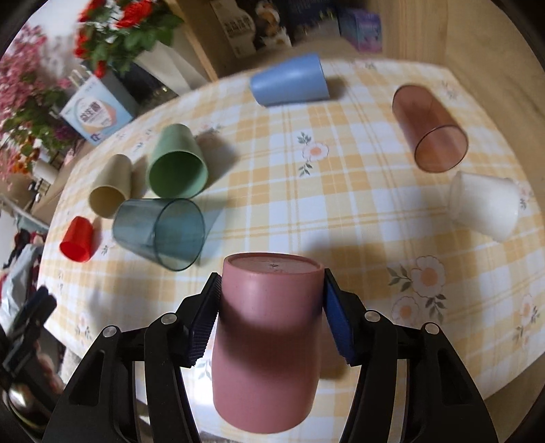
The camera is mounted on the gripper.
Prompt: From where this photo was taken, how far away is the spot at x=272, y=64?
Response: I'd say 16.7in.

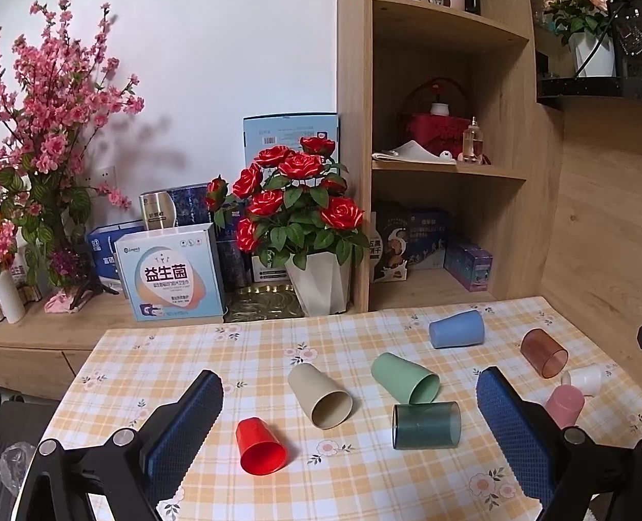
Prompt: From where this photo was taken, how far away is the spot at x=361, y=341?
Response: I'd say 25.1in.

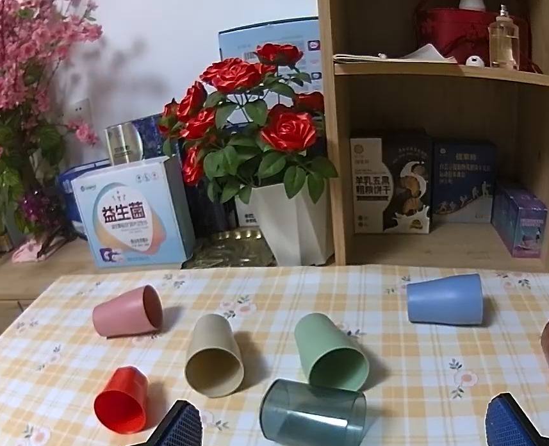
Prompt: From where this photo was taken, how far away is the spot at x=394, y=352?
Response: I'd say 18.6in.

